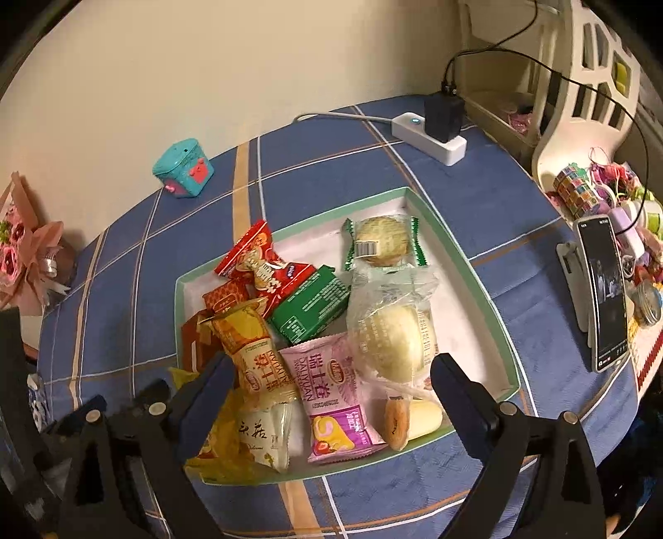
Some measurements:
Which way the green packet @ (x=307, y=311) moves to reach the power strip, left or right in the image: right.
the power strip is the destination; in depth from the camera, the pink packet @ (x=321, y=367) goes farther
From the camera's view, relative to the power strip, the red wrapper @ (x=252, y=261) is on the left.
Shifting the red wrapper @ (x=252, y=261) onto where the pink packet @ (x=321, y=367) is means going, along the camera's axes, 7 centimeters to the right, 8 centimeters down and 5 centimeters back.
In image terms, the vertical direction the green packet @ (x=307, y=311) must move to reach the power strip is up.
